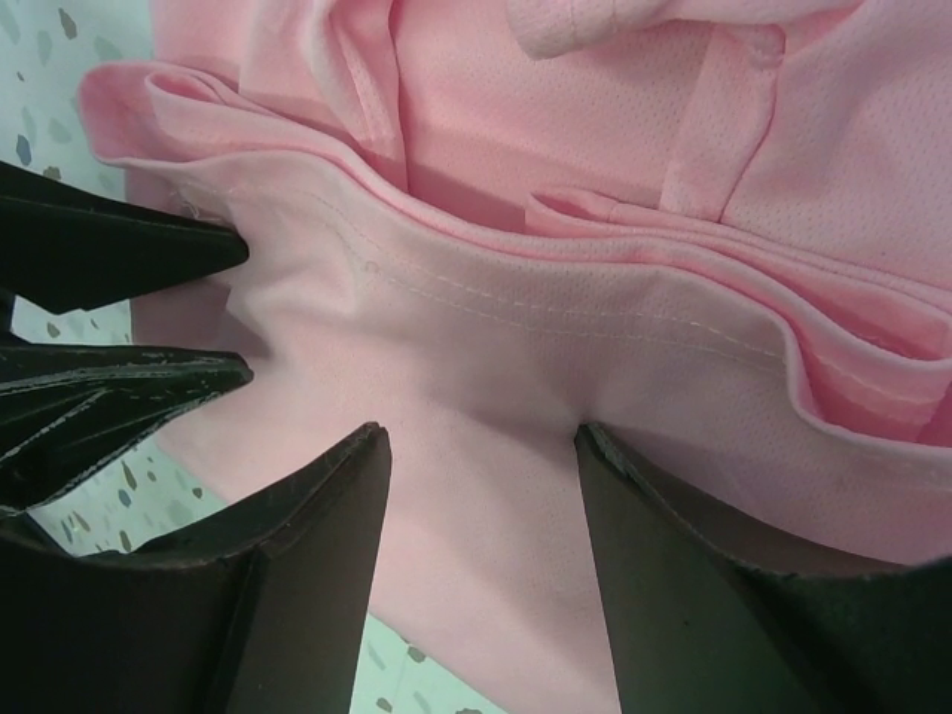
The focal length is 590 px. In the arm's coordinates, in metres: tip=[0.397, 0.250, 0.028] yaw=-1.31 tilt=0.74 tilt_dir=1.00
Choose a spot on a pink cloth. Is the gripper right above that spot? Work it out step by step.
Pink cloth: at (665, 231)
Where the gripper would land: (499, 423)
Offset right in the image ~ 0.040 m
Offset up in the image ~ 0.053 m
Image right, in the arm's axes = (cos(yaw), sin(yaw)) = (cos(-1.31), sin(-1.31)) = (0.258, -0.966)
Image up, in the arm's axes = (-sin(yaw), cos(yaw)) = (0.966, 0.258)
Move = offset right * image right + offset up * image up = 0.040 * (0.258, -0.966) + 0.053 * (0.966, 0.258) = (0.062, -0.025) m
New position = tip + move = (0.397, 0.250) + (0.062, -0.025) = (0.459, 0.225) m
Length of the move = sqrt(0.062**2 + (-0.025)**2) = 0.067 m
Lined up (within 0.02 m)? 0.067 >= 0.02, so no
